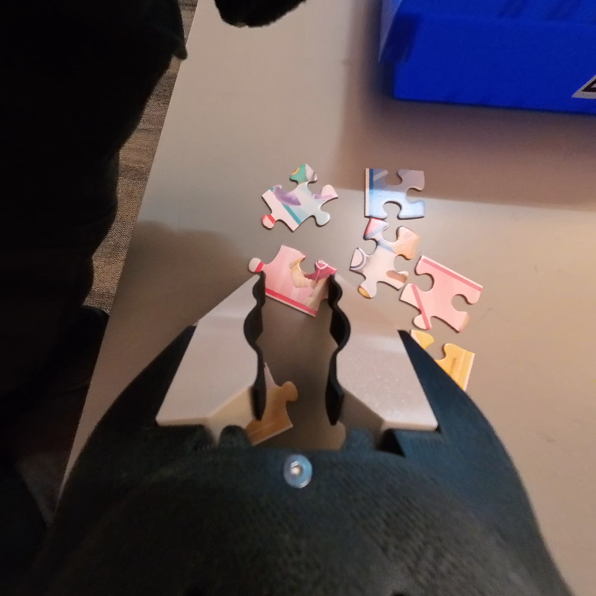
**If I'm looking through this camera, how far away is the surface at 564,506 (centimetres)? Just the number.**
13.3

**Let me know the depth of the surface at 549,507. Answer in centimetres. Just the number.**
13.3

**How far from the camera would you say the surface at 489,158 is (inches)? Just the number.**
6.8

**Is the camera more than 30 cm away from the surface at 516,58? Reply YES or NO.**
NO

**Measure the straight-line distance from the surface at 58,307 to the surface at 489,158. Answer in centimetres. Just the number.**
27.1

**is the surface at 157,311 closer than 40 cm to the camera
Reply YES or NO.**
YES

